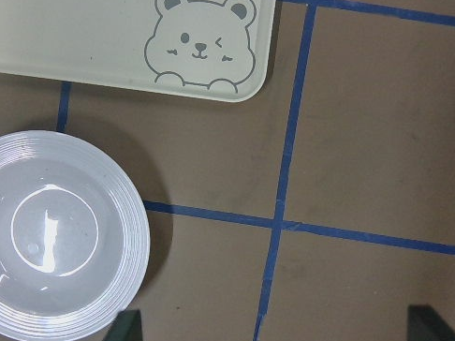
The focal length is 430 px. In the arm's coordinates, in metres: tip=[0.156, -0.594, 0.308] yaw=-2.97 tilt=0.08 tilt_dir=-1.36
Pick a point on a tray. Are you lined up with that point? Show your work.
Tray: pixel (164, 14)
Going straight down, the gripper lands at: (254, 208)
Offset right in the image ≈ -0.090 m
Offset up in the image ≈ 0.205 m
Image right, in the arm's axes = (cos(yaw), sin(yaw)) = (cos(-2.97), sin(-2.97)) = (-0.985, -0.171)
Image up, in the arm's axes = (-sin(yaw), cos(yaw)) = (0.171, -0.985)
Move = offset right × image right + offset up × image up = -0.090 × (-0.985, -0.171) + 0.205 × (0.171, -0.985) = (0.124, -0.187) m
New position = tip + move = (0.156, -0.594) + (0.124, -0.187) = (0.280, -0.781) m
Length of the move = √(0.124² + (-0.187)²) = 0.224 m
Lined up (within 0.02 m)? 0.224 ≥ 0.02, so no
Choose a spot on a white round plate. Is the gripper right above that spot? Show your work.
White round plate: pixel (45, 239)
Going straight down, the gripper lands at: (254, 208)
Offset right in the image ≈ -0.225 m
Offset up in the image ≈ -0.028 m
Image right, in the arm's axes = (cos(yaw), sin(yaw)) = (cos(-2.97), sin(-2.97)) = (-0.985, -0.171)
Image up, in the arm's axes = (-sin(yaw), cos(yaw)) = (0.171, -0.985)
Move = offset right × image right + offset up × image up = -0.225 × (-0.985, -0.171) + (-0.028) × (0.171, -0.985) = (0.217, 0.066) m
New position = tip + move = (0.156, -0.594) + (0.217, 0.066) = (0.373, -0.528) m
Length of the move = √(0.217² + 0.066²) = 0.227 m
Lined up (within 0.02 m)? 0.227 ≥ 0.02, so no
